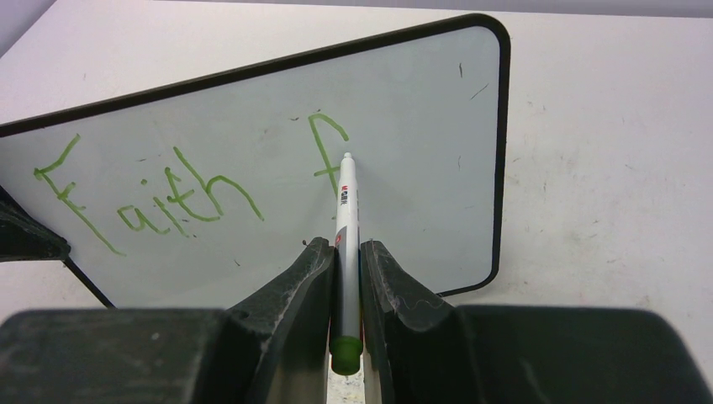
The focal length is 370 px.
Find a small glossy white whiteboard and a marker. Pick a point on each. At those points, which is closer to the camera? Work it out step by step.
Small glossy white whiteboard: pixel (179, 176), depth: about 20.9 cm
Marker: pixel (345, 328), depth: about 10.4 cm
Compare the depths: 10.4 < 20.9
Closer to the camera: marker
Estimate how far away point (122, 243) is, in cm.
23.5
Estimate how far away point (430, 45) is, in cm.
17.9
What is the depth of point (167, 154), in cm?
20.1
